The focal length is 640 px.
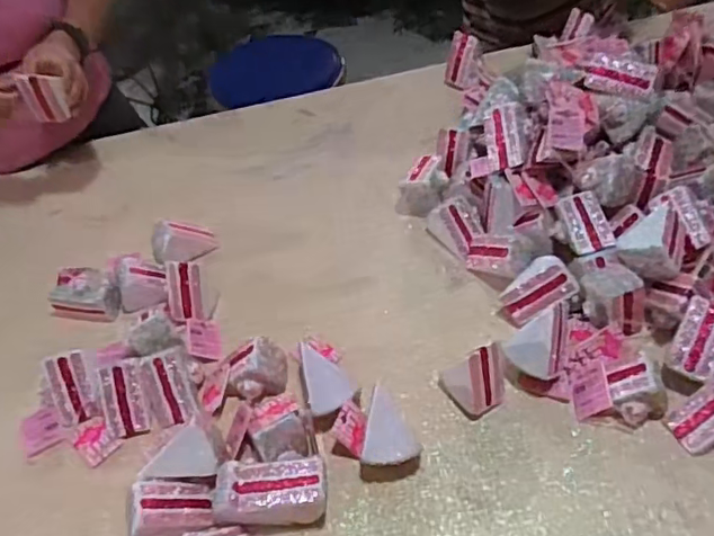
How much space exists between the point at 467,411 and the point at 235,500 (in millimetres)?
275

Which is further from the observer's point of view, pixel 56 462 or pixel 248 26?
pixel 248 26

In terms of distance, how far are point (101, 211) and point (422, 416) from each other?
0.646 m

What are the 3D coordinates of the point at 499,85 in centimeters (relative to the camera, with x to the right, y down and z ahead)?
(21.2, -27.2, 94.6)

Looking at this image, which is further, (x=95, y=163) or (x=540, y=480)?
(x=95, y=163)

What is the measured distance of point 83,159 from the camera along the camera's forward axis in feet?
3.630

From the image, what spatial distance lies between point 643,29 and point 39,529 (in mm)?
1264

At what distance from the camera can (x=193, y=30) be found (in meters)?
2.206

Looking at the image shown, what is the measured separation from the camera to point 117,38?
2082 mm

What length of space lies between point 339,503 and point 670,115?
0.730 metres

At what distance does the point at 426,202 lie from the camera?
932 mm

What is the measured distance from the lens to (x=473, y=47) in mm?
1079

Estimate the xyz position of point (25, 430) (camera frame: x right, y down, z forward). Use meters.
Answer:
(-0.406, 0.199, 0.779)

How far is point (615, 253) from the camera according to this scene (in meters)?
0.776

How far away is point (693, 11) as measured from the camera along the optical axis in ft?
3.074

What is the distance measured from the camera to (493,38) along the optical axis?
145.8 centimetres

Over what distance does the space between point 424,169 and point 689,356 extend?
1.370 ft

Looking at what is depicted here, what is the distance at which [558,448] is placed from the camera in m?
0.698

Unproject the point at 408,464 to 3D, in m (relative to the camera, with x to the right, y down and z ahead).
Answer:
(0.055, 0.212, 0.686)

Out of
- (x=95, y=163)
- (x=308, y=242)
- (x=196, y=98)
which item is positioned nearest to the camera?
(x=308, y=242)

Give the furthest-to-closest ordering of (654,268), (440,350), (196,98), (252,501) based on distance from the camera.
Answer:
(196,98) > (440,350) > (654,268) > (252,501)

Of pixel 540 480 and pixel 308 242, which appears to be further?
pixel 308 242

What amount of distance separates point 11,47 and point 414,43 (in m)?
1.642
